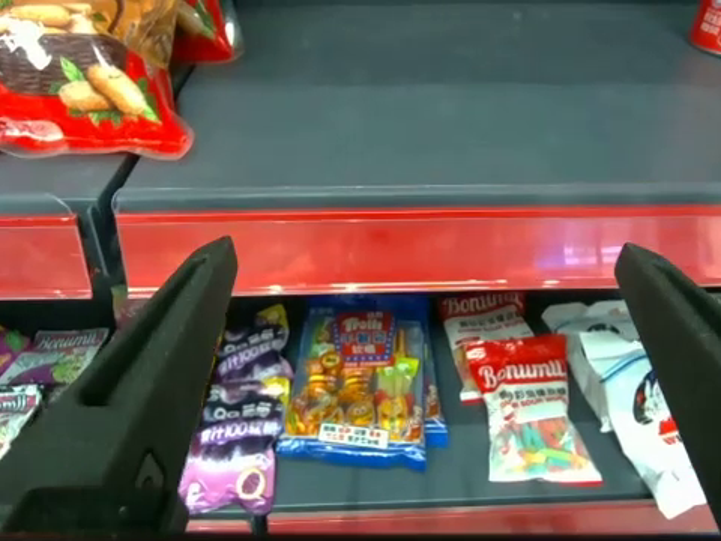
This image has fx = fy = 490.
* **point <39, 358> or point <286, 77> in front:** point <286, 77>
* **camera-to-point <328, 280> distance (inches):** 9.1
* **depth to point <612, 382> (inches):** 20.1
